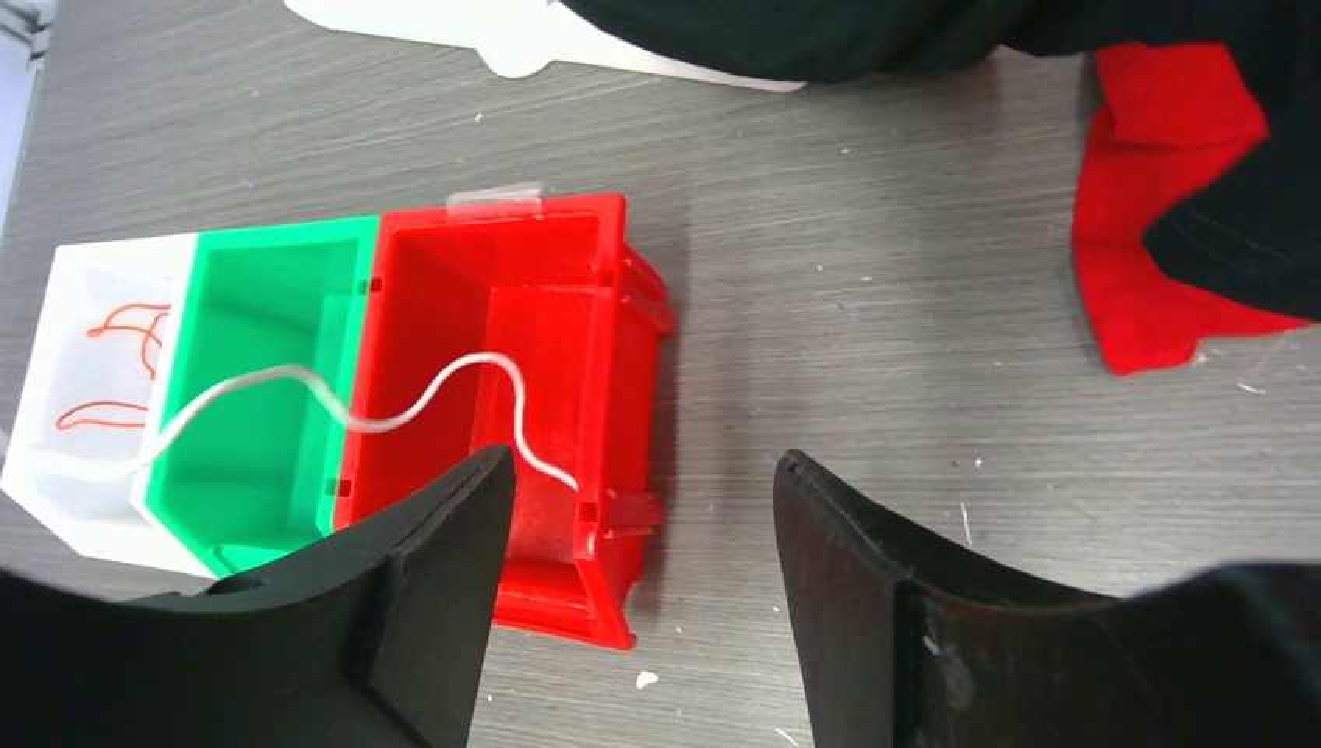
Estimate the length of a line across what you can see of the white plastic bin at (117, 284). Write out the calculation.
True span ≈ 18.3 cm
Edge pixels: (93, 243), (108, 560)
Apparent span = √((108 - 93)² + (560 - 243)²) = 317 px
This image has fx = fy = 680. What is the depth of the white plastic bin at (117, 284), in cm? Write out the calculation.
Distance from the camera = focal length × true span / apparent span = 680 × 18.3 / 317 = 39.3 cm
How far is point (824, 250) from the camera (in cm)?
30.9
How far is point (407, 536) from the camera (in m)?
0.093
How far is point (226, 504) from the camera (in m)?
0.352
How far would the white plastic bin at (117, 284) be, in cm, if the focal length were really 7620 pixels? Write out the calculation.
Distance from the camera = focal length × true span / apparent span = 7620 × 18.3 / 317 = 439.9 cm
